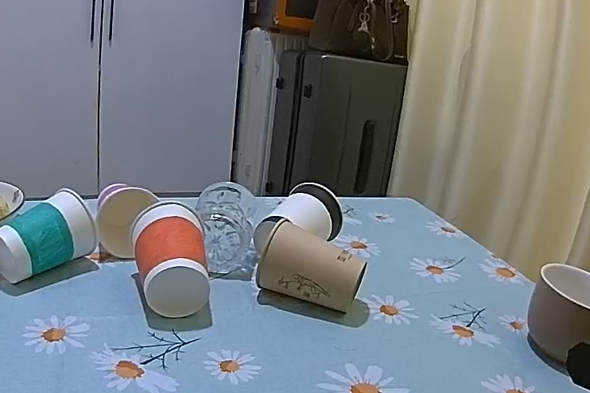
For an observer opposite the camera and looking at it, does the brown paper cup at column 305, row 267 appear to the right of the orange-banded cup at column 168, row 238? no
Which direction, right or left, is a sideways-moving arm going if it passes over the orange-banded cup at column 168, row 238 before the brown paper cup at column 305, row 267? right
